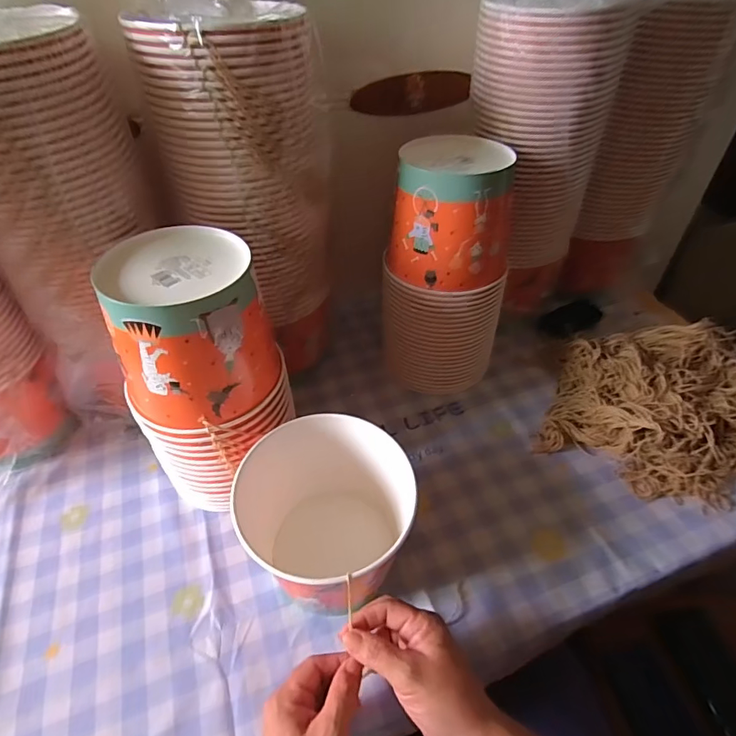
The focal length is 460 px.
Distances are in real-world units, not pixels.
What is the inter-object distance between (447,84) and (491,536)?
59.5 cm

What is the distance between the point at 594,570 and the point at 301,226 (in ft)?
1.613

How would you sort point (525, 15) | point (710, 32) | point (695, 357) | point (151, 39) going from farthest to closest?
point (695, 357), point (710, 32), point (525, 15), point (151, 39)

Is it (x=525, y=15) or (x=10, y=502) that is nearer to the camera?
(x=525, y=15)

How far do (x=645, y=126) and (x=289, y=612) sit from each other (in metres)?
0.746

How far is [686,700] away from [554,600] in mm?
379

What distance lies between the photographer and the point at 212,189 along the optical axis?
1.516ft

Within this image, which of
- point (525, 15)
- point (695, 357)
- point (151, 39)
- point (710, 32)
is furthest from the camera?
point (695, 357)

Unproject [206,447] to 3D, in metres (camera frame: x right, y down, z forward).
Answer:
(-0.159, 0.078, 0.453)

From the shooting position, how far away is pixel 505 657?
1.461 feet

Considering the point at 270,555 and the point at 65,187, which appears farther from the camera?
the point at 270,555

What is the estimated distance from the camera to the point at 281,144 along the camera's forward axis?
453 mm

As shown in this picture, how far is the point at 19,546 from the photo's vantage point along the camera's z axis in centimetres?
51.9

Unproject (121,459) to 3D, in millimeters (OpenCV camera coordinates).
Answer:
(-324, 120, 605)

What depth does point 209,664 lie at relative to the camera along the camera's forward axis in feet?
1.416

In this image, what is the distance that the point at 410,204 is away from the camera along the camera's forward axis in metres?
0.515

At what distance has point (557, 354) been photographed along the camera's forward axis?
2.348 ft

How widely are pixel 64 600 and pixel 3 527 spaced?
0.137m

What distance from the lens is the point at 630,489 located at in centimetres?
55.9

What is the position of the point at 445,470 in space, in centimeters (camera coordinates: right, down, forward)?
(9.9, 13.1, 58.7)

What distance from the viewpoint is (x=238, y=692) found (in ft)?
1.363

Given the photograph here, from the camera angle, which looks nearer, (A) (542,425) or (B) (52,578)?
(B) (52,578)

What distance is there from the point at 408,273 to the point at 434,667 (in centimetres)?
40.1
